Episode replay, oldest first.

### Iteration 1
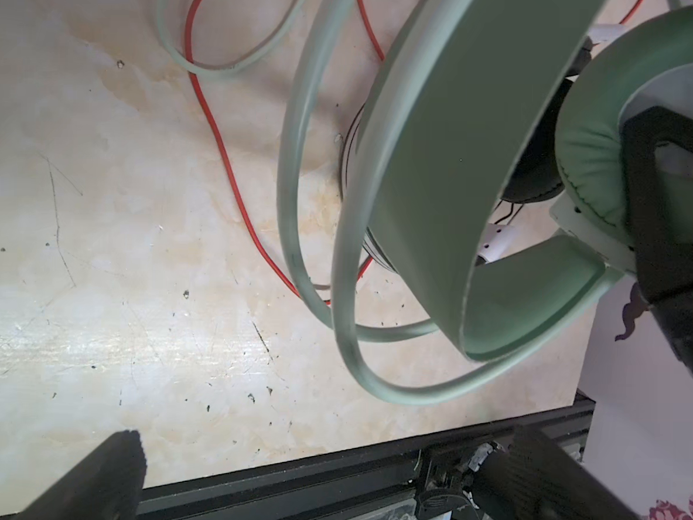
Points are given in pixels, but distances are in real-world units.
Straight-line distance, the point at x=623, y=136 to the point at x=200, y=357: 254 mm.

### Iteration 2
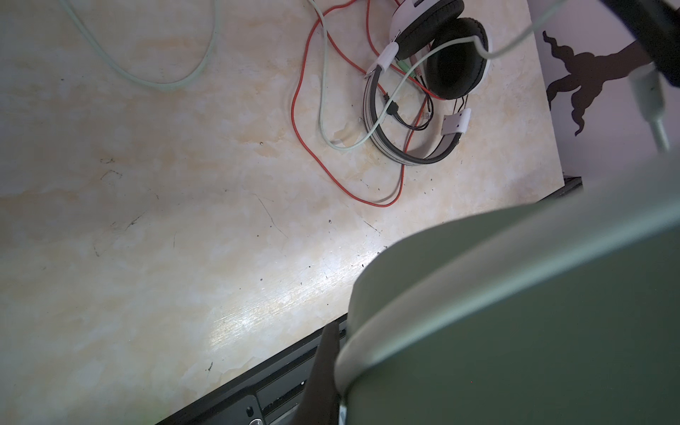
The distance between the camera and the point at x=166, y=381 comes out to 237 mm.
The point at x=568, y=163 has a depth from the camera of 621 mm.
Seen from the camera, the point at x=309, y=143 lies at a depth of 312 mm.
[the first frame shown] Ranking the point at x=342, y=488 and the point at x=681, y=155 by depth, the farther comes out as the point at x=342, y=488.
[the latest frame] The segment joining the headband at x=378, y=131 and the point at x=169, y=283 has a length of 289 mm.

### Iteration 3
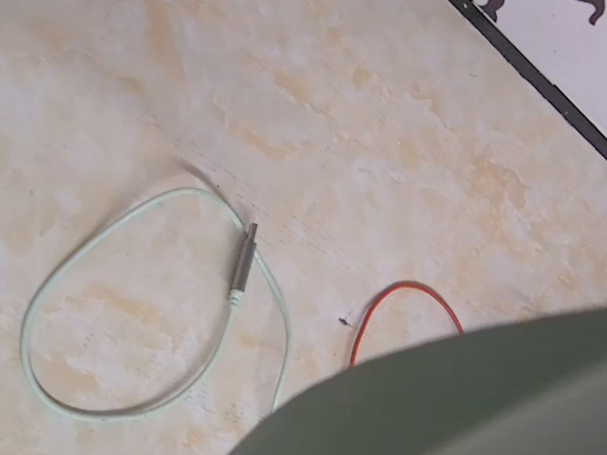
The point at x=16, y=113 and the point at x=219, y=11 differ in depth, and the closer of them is the point at x=16, y=113.
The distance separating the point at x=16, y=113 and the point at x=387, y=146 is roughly 296 mm.
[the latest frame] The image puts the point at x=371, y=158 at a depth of 510 mm.
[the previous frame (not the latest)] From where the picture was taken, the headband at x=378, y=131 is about 320 mm away.
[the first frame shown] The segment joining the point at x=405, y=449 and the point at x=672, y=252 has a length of 312 mm.
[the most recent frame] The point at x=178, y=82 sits 408 mm from the camera.
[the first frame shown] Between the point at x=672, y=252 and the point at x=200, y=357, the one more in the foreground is the point at x=672, y=252.
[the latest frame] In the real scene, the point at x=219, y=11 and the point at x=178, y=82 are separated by 62 mm, point to point.
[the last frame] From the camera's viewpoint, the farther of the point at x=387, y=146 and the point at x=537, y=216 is the point at x=537, y=216.
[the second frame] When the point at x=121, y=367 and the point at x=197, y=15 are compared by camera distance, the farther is the point at x=197, y=15.
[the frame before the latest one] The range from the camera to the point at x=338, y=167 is 328 mm.
